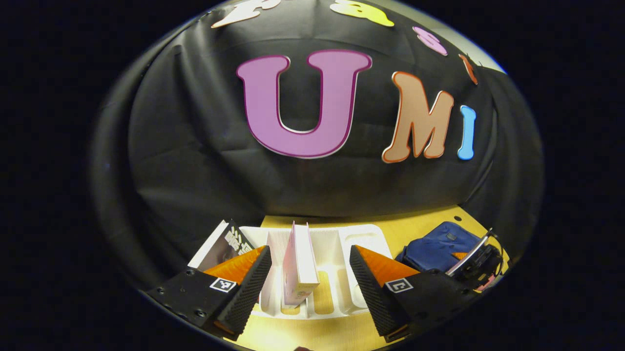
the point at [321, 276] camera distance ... 364 mm.
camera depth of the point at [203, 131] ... 345 mm.
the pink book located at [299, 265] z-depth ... 187 mm.
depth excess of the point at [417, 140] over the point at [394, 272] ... 312 mm.
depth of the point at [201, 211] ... 422 mm.
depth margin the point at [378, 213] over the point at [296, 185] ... 109 mm.
